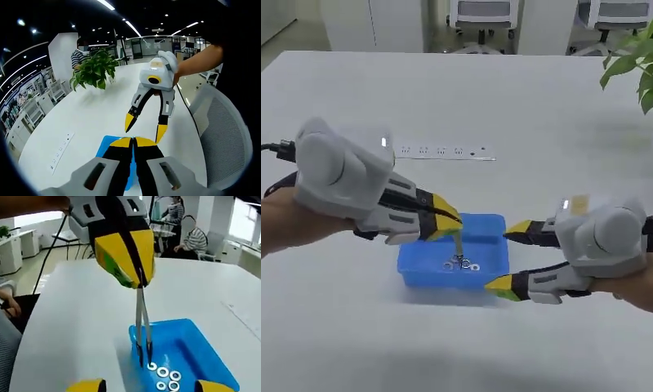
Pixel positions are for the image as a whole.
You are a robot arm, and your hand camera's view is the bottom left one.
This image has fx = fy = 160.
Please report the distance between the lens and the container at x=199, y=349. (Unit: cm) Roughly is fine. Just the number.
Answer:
24
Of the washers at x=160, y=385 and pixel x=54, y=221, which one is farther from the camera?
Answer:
pixel x=54, y=221
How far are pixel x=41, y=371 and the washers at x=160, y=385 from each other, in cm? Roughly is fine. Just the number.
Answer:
21
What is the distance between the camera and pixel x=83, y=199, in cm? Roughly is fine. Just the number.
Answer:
14
